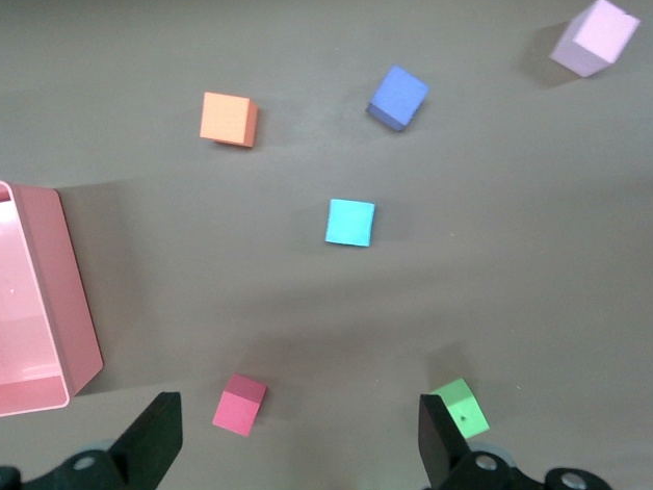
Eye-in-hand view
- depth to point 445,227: 62 centimeters
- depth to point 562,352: 64 centimeters
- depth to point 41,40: 59 centimeters
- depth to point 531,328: 64 centimeters
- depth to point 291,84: 59 centimeters
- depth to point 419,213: 62 centimeters
